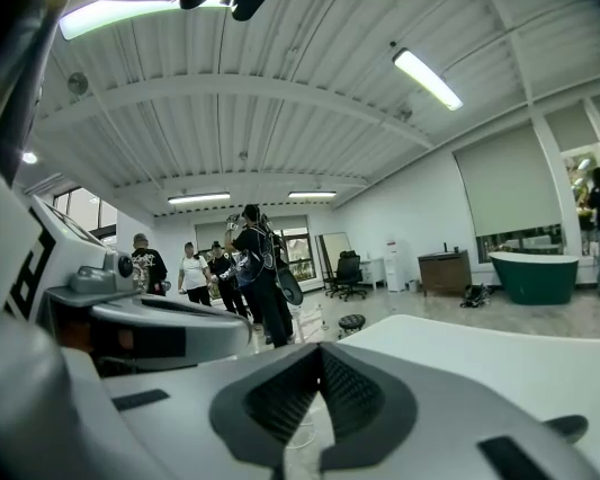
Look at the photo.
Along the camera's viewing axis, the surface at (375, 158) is 10 ft out.
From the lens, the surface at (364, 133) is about 8 ft away.
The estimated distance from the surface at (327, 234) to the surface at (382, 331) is 15 ft.
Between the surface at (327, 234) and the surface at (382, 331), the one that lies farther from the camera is the surface at (327, 234).
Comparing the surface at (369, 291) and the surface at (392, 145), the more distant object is the surface at (369, 291).
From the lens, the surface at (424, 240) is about 10 ft away.
